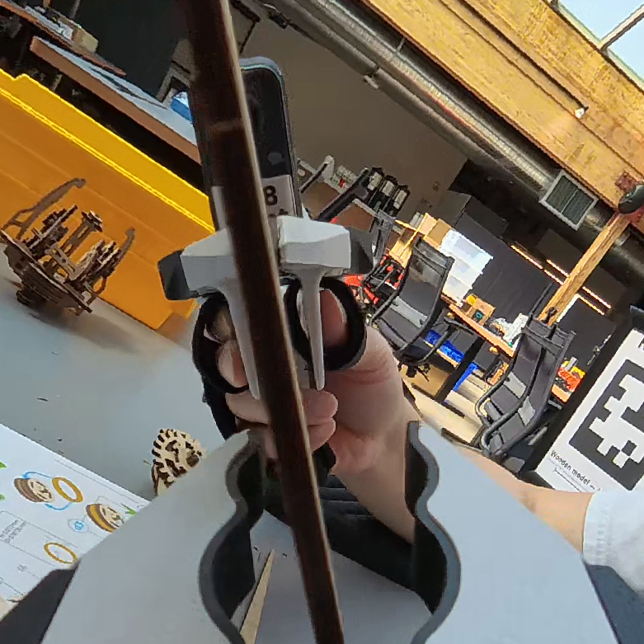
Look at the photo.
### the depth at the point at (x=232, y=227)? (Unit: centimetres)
8.1 centimetres

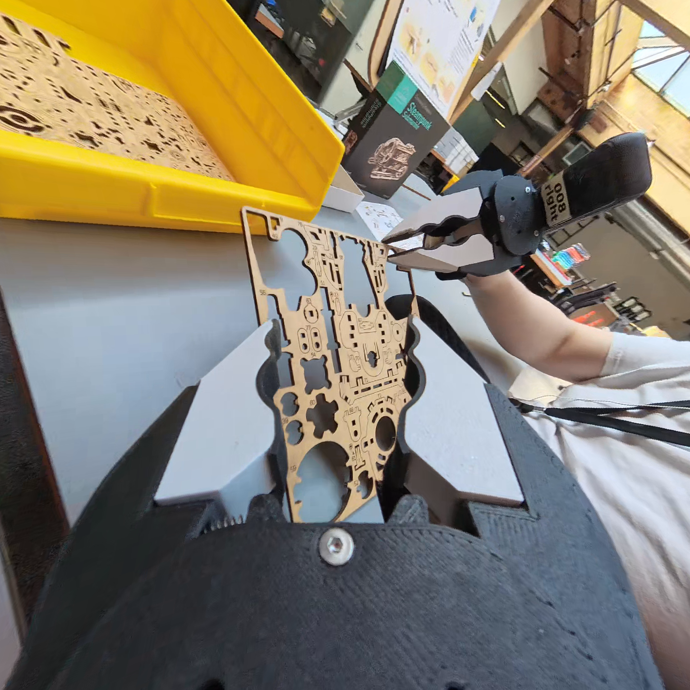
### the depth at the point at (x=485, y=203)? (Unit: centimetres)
26.3 centimetres

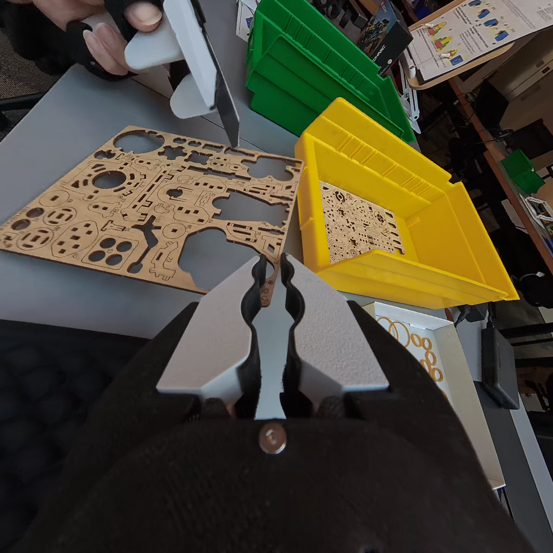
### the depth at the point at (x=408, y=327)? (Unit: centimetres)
33.6 centimetres

